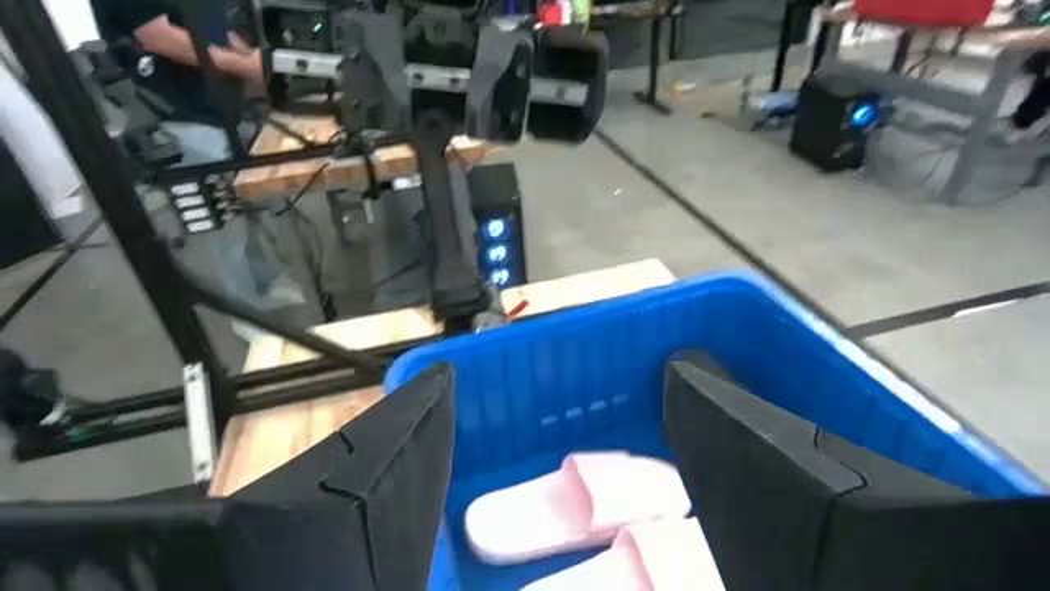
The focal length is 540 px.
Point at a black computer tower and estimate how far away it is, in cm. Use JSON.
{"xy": [837, 120], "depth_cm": 317.1}
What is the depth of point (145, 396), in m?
0.82
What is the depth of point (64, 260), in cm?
311.8
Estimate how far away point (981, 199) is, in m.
2.91
